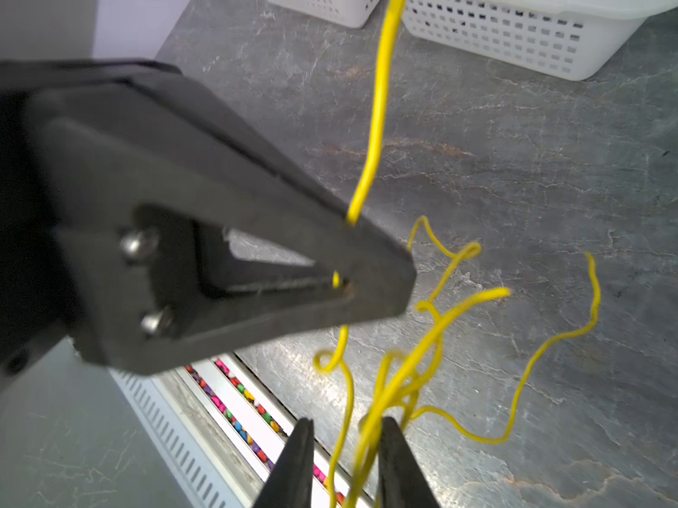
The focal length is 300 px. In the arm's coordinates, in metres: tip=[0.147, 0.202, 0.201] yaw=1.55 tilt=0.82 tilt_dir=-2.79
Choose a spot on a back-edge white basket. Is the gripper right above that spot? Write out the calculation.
Back-edge white basket: at (559, 38)
Going straight down, the gripper lands at: (420, 383)
Offset right in the image ≈ 0.129 m
Offset up in the image ≈ 0.238 m
Image right, in the arm's axes = (cos(yaw), sin(yaw)) = (cos(1.55), sin(1.55)) = (0.021, 1.000)
Image up, in the arm's axes = (-sin(yaw), cos(yaw)) = (-1.000, 0.021)
Move = offset right · image right + offset up · image up = 0.129 · (0.021, 1.000) + 0.238 · (-1.000, 0.021) = (-0.235, 0.134) m
Goal = tip + move = (0.147, 0.202) + (-0.235, 0.134) = (-0.088, 0.336) m
Distance to move = √((-0.235)² + 0.134²) = 0.271 m
Lined up (within 0.02 m)? 0.271 ≥ 0.02, so no
